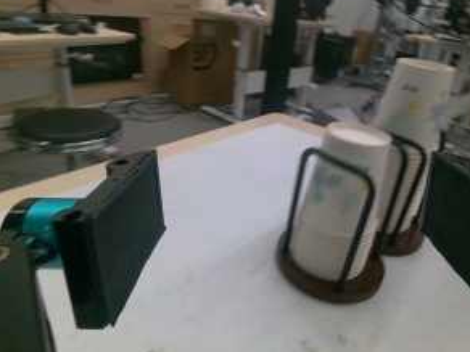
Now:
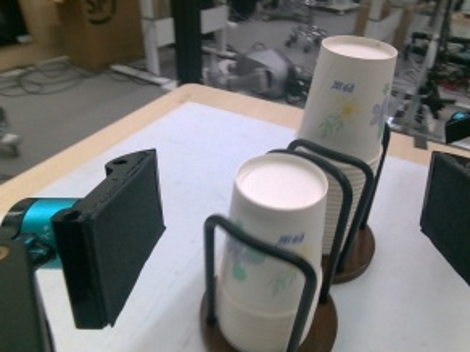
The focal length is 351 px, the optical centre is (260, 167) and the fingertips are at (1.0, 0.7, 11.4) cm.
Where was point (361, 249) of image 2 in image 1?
[411, 236]
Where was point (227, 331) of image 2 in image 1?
[298, 256]
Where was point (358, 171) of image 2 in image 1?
[415, 151]
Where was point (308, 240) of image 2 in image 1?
[371, 174]
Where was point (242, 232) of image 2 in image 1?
[329, 156]
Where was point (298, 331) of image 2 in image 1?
[351, 258]
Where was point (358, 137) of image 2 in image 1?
[418, 128]
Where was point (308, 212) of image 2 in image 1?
[374, 152]
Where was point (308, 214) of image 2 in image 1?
[374, 153]
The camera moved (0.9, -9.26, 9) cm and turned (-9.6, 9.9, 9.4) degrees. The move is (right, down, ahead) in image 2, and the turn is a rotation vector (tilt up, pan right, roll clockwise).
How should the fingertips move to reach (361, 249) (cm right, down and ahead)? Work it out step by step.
In image 1: (411, 236)
Lens distortion: small
Without the rotation = (411, 236) rotated by (9.6, -9.9, -9.4) degrees = (346, 155)
Parallax in y = 155 - 249 = -94 px
Pixels from centre = 155 - 167 = -12 px
Depth = (focal length · move down - pixels from centre · move ahead) / parallax = (351 · (-9.26) - (-12) · 9) / (-94) = (-3250.26 - (-108)) / (-94) = -3142.26 / (-94) = 33.4 cm
Right of the camera = (x - centre x) · depth / focal length = (361 - 260) · 33.4 / 351 = 9.6 cm
Down from the camera = (y - centre y) · depth / focal length = (249 - 167) · 33.4 / 351 = 7.8 cm
Offset = (right, down, depth) - fingertips = (9.6, 7.8, 33.4) - (1.0, 0.7, 11.4) = (8.6, 7.1, 22.0) cm
Between the fingers? no
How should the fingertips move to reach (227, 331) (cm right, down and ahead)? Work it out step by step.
In image 1: (298, 256)
Lens distortion: small
Without the rotation = (298, 256) rotated by (9.6, -9.9, -9.4) degrees = (246, 193)
Parallax in y = 193 - 331 = -138 px
Pixels from centre = 193 - 167 = 26 px
Depth = (focal length · move down - pixels from centre · move ahead) / parallax = (351 · (-9.26) - 26 · 9) / (-138) = (-3250.26 - 234) / (-138) = -3484.26 / (-138) = 25.2 cm
Right of the camera = (x - centre x) · depth / focal length = (227 - 260) · 25.2 / 351 = -2.4 cm
Down from the camera = (y - centre y) · depth / focal length = (331 - 167) · 25.2 / 351 = 11.8 cm
Offset = (right, down, depth) - fingertips = (-2.4, 11.8, 25.2) - (1.0, 0.7, 11.4) = (-3.4, 11.1, 13.8) cm
Between the fingers? no
